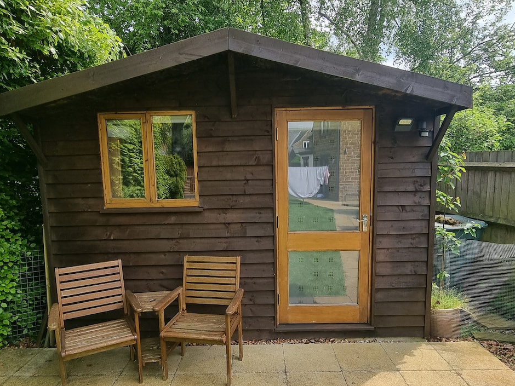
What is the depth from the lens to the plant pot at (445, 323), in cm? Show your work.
Edge pixels: (430, 323), (460, 323)
True size across the line of sight ~ 29.6 cm
Size in pixels = 460 - 430 = 30 px
Focal length ~ 360 px
Depth = focal length * true size / size in pixels = 360 * 29.6 / 30 = 355.2 cm
